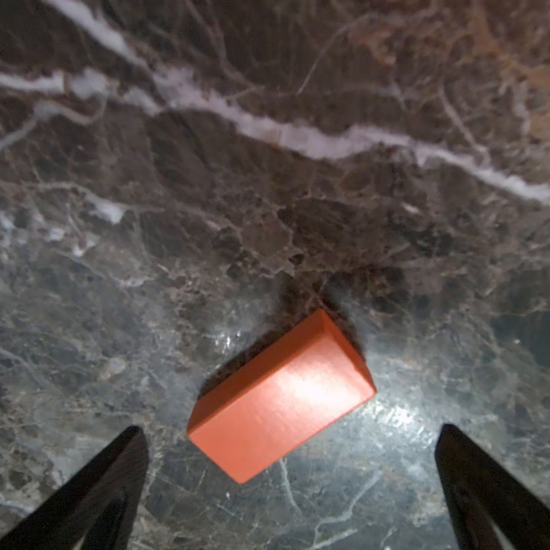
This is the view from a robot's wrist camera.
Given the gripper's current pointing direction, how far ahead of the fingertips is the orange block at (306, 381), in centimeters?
1.1 centimeters
